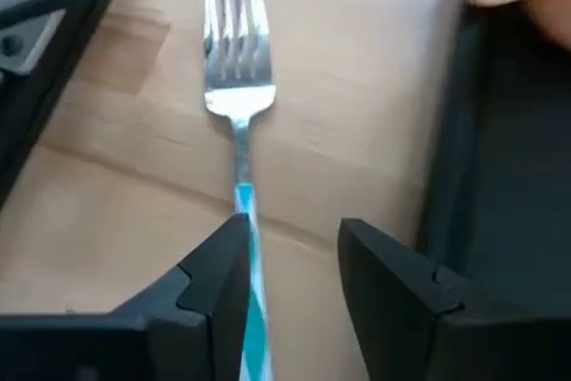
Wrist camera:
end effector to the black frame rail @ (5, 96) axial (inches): 2.5
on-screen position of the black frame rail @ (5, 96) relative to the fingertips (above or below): above
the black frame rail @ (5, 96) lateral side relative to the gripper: left
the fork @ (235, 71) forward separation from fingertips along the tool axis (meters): 0.078
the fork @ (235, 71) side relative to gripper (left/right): left
